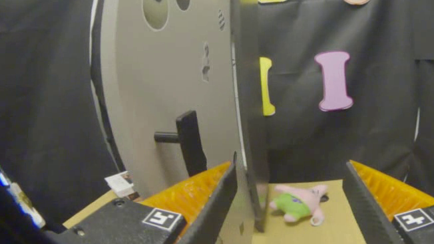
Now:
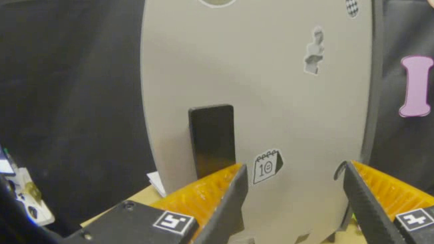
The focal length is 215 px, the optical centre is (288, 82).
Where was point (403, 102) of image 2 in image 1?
[322, 96]
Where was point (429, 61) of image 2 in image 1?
[344, 55]
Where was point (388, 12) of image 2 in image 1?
[302, 12]
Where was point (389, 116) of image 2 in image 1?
[310, 111]
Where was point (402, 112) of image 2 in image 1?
[322, 106]
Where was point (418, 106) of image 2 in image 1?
[338, 99]
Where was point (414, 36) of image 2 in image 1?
[328, 33]
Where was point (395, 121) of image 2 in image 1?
[317, 115]
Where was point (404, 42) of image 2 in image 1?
[318, 39]
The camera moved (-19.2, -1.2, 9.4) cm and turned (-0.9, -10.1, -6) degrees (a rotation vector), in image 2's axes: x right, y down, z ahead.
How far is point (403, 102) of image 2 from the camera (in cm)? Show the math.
In image 1: (322, 96)
Lens distortion: too large to triangulate
Estimated depth ≈ 87.3 cm
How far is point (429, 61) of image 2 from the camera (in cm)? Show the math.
In image 1: (344, 55)
Lens distortion: too large to triangulate
Estimated depth ≈ 82.5 cm
